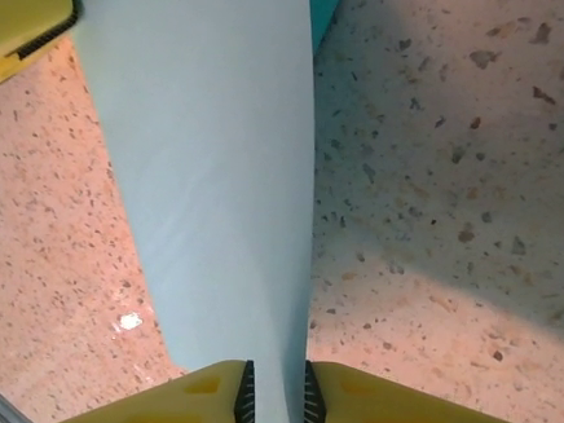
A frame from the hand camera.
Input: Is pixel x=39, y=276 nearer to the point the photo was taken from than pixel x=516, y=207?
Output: no
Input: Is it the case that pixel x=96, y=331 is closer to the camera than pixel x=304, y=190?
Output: no
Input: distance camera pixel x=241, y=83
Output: The depth is 4.7 inches.
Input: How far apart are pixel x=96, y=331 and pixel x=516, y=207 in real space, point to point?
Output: approx 6.8 inches
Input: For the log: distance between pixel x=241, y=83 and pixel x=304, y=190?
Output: About 1.2 inches, straight-line.
